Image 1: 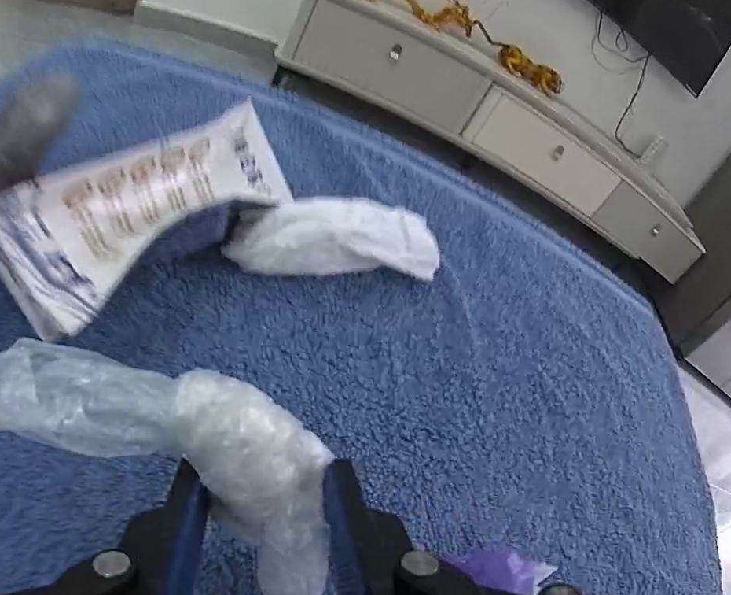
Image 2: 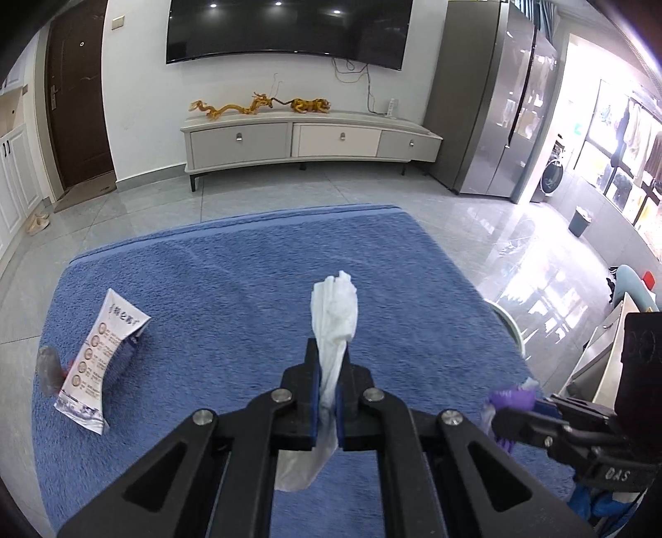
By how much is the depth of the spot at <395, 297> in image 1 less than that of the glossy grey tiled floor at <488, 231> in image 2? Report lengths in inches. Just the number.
47.5
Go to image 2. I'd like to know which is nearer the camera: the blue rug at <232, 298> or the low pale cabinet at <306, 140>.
blue rug
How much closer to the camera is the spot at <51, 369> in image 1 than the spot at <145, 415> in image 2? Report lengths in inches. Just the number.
2.2
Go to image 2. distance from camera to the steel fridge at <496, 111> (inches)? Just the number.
47.6
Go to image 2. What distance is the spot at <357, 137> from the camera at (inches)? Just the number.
58.0
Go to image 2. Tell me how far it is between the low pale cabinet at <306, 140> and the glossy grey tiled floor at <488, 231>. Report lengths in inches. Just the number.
52.5
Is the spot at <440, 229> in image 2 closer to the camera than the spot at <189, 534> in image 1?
Nope.
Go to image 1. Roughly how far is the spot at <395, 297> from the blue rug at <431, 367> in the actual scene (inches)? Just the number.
1.7
